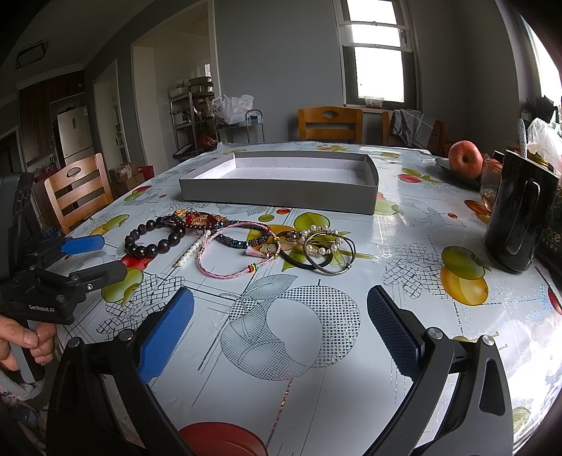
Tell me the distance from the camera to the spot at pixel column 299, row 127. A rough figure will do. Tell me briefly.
Close to 125 cm.
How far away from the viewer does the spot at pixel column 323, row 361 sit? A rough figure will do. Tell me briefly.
11 cm from the camera.
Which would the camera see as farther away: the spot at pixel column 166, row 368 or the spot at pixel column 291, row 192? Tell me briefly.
the spot at pixel column 291, row 192
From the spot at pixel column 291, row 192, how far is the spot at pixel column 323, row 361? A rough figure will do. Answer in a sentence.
It's about 20 cm.
